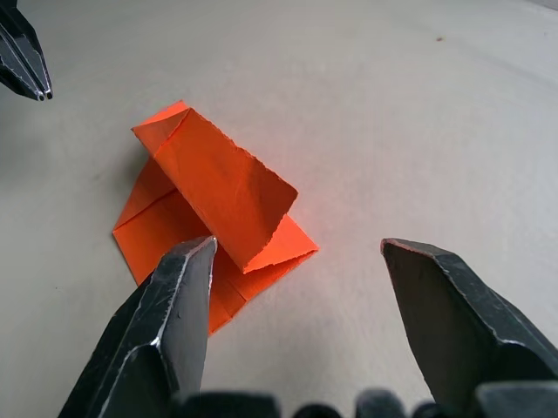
- Does the spot at pixel [23, 167] lie beyond 500 mm of the camera? Return a boolean.
- False
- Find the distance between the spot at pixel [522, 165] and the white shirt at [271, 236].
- I don't see a white shirt.
- Depth reading at the spot at pixel [202, 91]?
- Roughly 226 mm from the viewpoint.
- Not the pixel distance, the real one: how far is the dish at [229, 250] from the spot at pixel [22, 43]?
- I can't see the dish here.
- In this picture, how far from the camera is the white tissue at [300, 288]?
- I don't see the white tissue anywhere in the frame.
